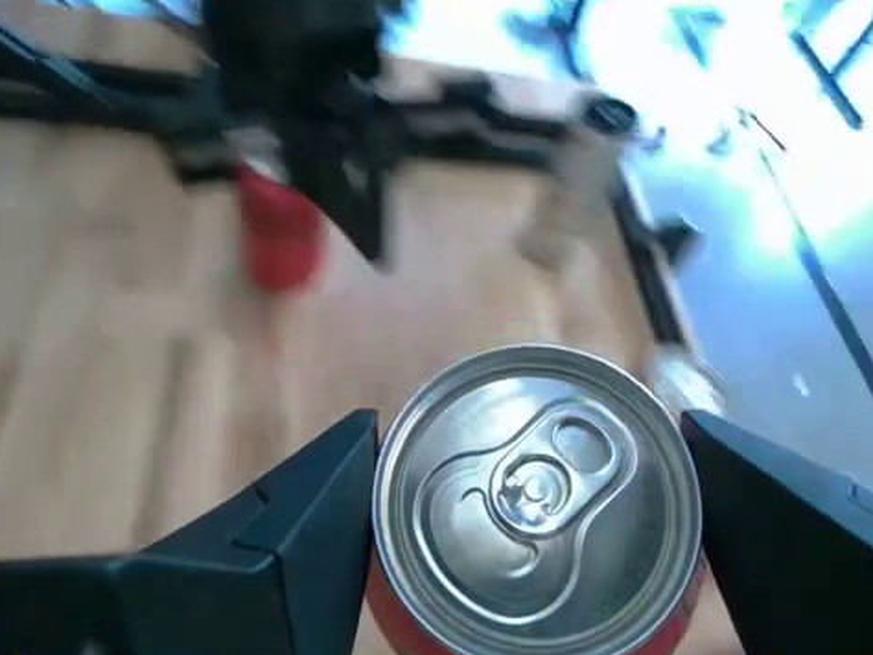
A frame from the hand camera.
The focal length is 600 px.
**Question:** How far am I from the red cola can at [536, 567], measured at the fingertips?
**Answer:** 1.0 inches, roughly.

